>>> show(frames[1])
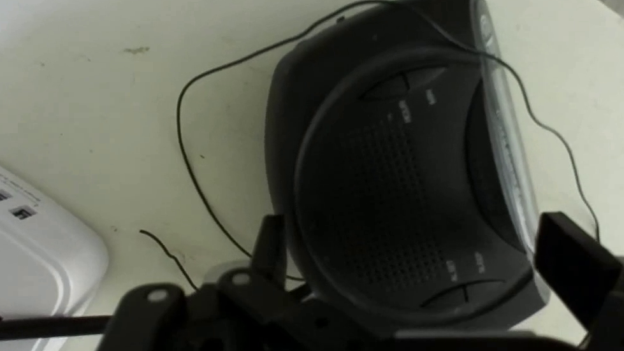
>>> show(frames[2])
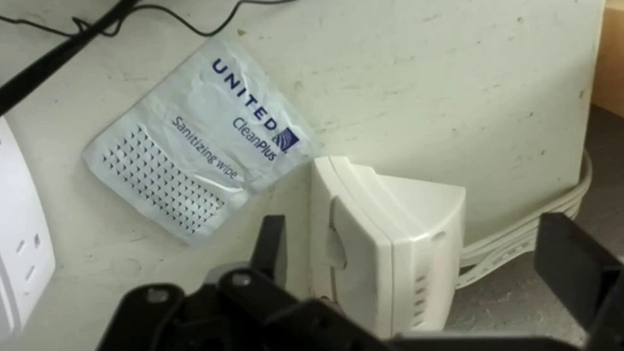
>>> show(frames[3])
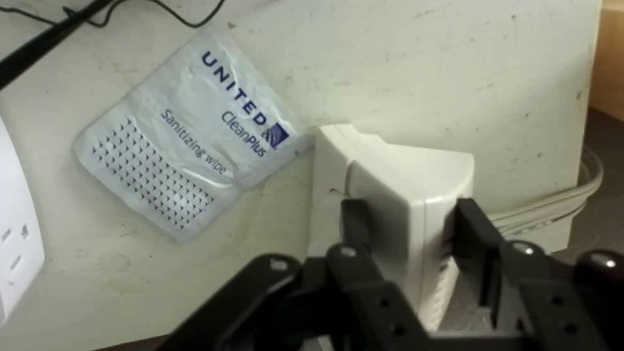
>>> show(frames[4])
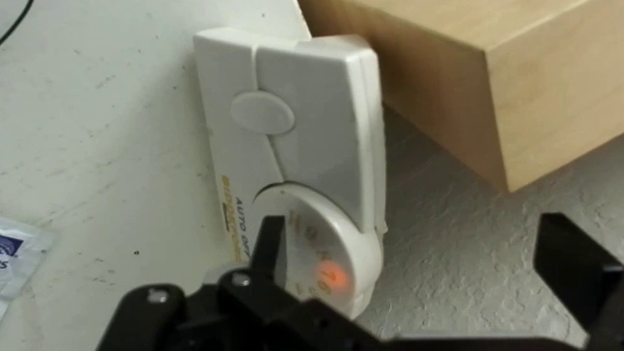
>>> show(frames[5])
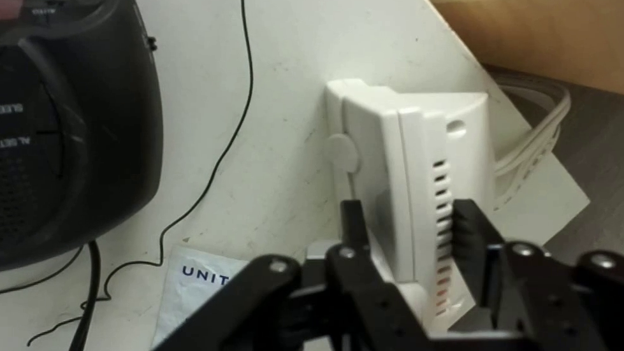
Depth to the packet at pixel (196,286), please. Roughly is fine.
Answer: Approx. 23 cm.
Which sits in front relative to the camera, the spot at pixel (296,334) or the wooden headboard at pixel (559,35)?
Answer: The spot at pixel (296,334).
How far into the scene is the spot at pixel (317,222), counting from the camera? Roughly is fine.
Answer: Approx. 23 cm.
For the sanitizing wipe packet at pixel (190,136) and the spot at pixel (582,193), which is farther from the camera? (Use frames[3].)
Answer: The spot at pixel (582,193).
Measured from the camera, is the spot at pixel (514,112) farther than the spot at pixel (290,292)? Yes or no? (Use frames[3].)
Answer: Yes.
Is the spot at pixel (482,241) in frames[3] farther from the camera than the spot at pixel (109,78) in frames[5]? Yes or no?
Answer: No.
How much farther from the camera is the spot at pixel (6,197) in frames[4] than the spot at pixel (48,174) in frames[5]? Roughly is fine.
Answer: 3 cm.
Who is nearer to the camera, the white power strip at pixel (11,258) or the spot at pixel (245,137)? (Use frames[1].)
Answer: The white power strip at pixel (11,258).
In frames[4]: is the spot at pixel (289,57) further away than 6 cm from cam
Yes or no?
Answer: Yes.
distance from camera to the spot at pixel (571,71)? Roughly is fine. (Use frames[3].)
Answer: Approx. 21 cm.
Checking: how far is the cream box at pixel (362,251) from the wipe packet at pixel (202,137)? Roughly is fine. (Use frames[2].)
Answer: Approx. 8 cm.
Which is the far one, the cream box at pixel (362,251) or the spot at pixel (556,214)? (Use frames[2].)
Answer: The cream box at pixel (362,251).
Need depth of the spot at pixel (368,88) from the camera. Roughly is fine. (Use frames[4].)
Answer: Approx. 14 cm.
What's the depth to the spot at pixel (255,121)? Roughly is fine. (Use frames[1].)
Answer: Approx. 20 cm.
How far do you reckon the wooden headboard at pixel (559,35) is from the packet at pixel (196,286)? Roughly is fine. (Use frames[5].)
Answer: Approx. 19 cm.
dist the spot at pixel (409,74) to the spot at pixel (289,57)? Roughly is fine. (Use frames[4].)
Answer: Approx. 5 cm.
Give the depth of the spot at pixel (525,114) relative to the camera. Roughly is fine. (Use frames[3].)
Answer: Approx. 21 cm.
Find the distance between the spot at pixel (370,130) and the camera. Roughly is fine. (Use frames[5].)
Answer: Approx. 17 cm.
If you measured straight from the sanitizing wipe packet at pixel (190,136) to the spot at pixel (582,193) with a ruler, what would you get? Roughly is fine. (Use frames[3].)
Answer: Approx. 20 cm.
